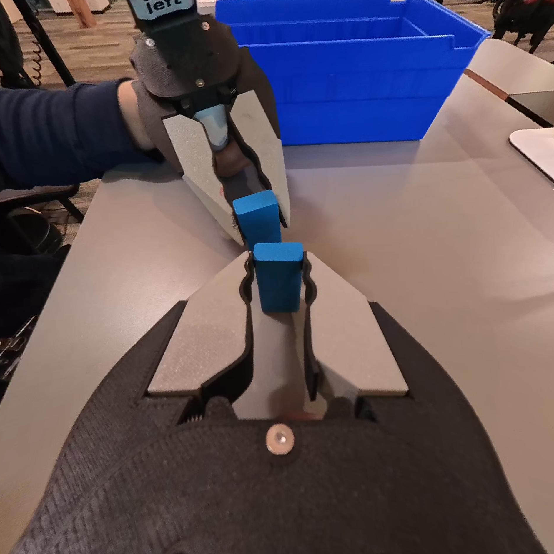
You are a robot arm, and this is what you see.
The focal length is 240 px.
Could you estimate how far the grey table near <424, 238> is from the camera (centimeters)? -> 22.1 centimeters
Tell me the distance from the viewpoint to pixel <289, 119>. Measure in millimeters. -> 281 millimeters
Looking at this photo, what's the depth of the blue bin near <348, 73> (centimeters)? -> 24.1 centimeters
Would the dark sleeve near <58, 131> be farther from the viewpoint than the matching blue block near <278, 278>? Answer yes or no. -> yes
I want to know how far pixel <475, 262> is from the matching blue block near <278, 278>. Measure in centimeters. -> 18.3 centimeters
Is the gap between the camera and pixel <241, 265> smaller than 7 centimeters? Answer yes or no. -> no
